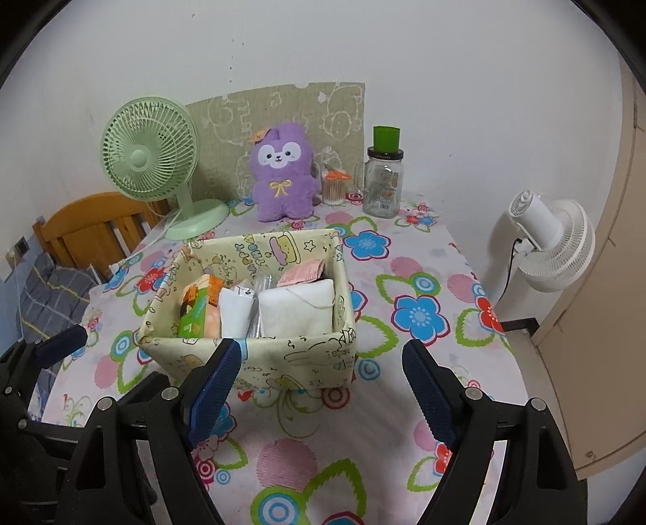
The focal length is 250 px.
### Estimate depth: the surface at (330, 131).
approximately 0.504 metres

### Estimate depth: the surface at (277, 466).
approximately 0.180 metres

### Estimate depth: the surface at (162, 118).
approximately 0.291 metres

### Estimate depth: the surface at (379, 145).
approximately 0.412 metres

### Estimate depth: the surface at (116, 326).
approximately 0.304 metres

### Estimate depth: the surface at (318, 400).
approximately 0.233 metres

